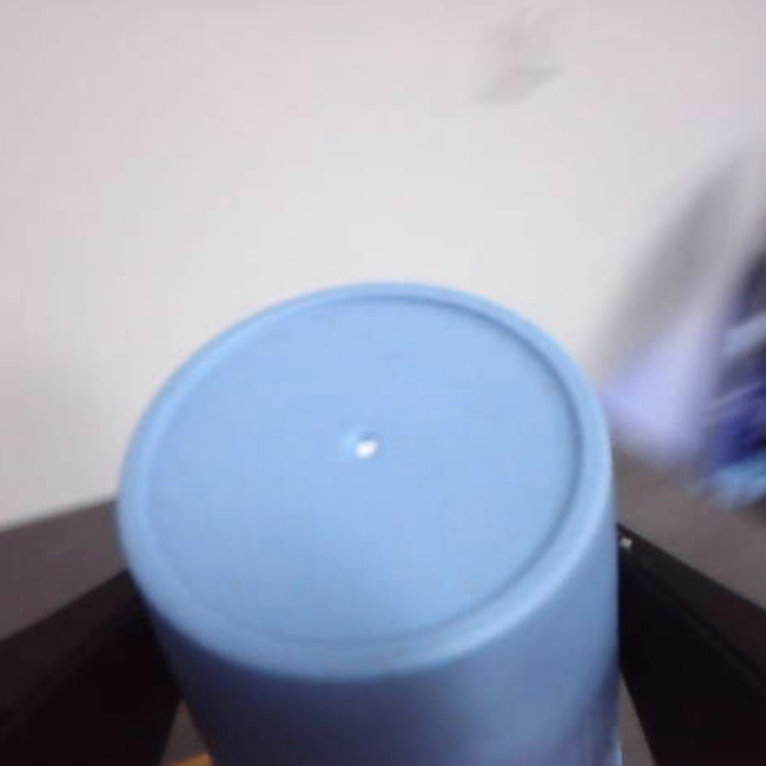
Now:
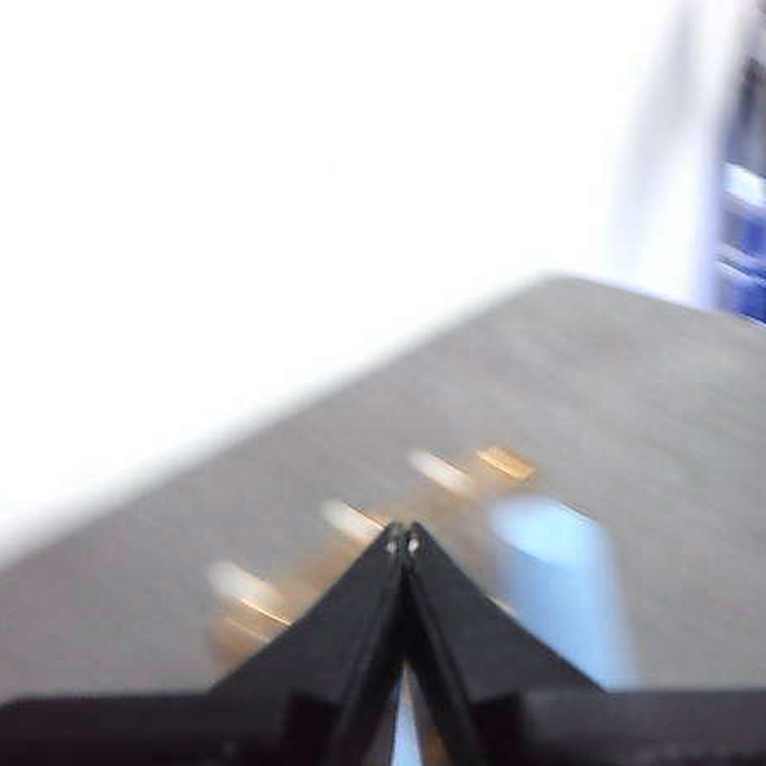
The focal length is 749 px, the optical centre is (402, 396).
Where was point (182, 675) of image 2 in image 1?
hidden
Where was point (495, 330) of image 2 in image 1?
hidden
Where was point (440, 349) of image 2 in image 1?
hidden
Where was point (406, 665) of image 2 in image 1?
on the gripper
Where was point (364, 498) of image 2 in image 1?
hidden
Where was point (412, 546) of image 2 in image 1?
on the gripper
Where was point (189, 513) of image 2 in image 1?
hidden
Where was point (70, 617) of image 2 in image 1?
out of view
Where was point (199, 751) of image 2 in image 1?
on the gripper
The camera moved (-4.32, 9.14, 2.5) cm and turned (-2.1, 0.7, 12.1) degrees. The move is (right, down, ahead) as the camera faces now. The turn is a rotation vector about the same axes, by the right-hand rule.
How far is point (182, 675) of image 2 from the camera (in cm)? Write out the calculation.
In image 1: hidden, so can't triangulate
Estimated depth: about 58.0 cm
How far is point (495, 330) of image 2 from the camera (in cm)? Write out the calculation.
In image 1: hidden, so can't triangulate
Estimated depth: about 100.6 cm
